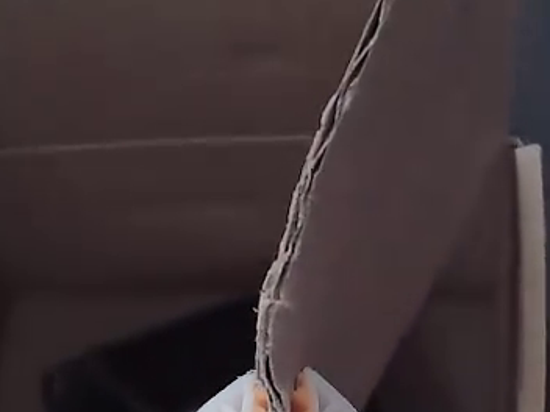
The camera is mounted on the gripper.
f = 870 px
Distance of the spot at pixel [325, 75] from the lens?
approximately 19 cm
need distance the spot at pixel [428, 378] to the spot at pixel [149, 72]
approximately 13 cm
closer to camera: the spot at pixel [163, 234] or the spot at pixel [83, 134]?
the spot at pixel [83, 134]
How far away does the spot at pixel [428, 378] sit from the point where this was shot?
approximately 25 cm
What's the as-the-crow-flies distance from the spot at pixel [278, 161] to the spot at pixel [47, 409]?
approximately 12 cm
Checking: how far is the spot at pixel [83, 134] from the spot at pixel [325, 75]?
approximately 7 cm
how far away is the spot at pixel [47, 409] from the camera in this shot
approximately 27 cm
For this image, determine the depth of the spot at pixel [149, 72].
approximately 19 cm
